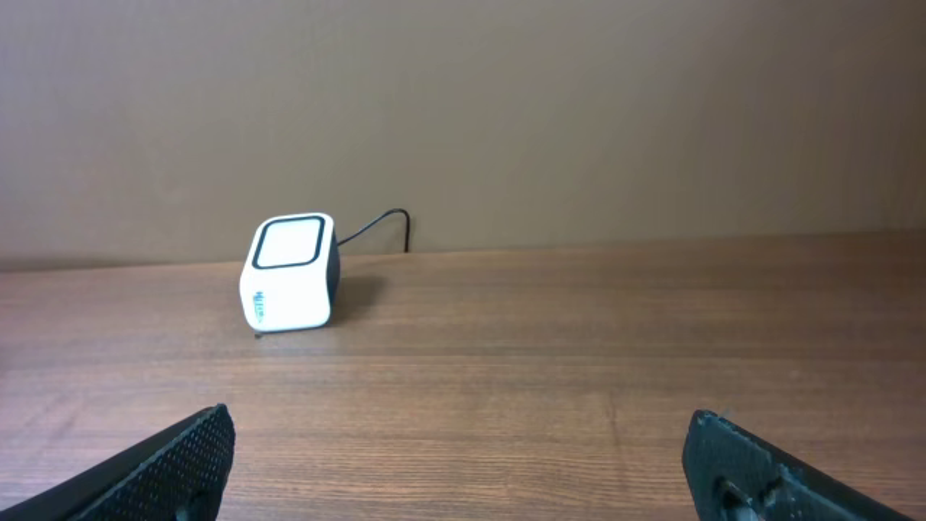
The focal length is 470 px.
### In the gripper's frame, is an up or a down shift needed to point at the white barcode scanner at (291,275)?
down

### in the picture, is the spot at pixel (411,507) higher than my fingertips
no

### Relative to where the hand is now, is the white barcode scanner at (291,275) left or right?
left

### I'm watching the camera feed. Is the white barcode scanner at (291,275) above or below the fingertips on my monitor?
above

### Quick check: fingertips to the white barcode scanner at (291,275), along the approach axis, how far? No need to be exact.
35 centimeters

